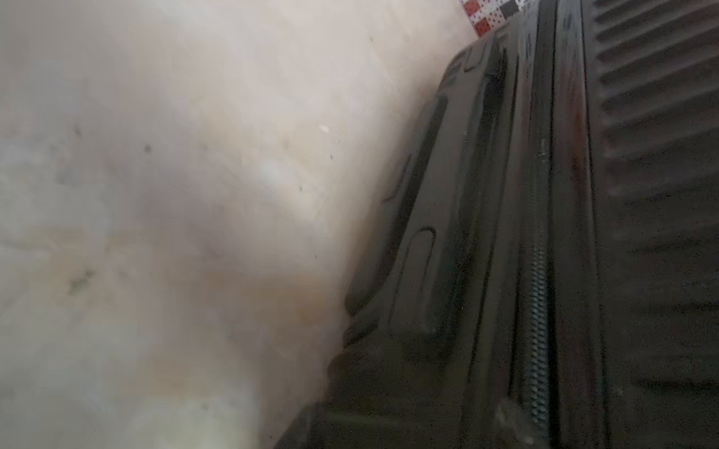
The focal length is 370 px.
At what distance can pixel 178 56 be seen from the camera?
171mm

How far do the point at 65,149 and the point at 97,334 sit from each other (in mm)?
58

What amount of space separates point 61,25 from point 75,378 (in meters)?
0.113

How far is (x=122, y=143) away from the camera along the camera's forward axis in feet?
0.485

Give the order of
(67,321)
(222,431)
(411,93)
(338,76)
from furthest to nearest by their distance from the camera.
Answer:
(411,93) → (338,76) → (222,431) → (67,321)

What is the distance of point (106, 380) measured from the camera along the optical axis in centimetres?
13.1

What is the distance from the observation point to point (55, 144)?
0.135m

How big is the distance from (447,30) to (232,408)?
0.368m

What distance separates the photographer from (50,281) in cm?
12.7

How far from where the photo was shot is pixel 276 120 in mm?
198

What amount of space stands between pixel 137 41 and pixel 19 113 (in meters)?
0.051

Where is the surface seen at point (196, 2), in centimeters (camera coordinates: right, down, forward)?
(-7.6, -9.9, 18.4)

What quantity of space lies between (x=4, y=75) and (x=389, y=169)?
179 millimetres

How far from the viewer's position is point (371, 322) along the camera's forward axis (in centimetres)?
18.3

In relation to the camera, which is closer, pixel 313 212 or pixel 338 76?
pixel 313 212

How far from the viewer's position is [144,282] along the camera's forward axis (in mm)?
143

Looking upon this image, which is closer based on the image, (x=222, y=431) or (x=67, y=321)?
(x=67, y=321)

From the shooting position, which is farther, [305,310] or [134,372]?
[305,310]

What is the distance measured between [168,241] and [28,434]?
0.204 ft

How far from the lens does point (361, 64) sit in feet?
0.849

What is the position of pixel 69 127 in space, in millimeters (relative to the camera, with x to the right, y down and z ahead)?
(-97, -31, 138)

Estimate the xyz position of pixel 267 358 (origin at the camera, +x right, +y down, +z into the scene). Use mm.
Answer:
(-38, 53, 167)

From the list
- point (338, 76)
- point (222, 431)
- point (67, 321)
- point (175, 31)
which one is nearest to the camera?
point (67, 321)
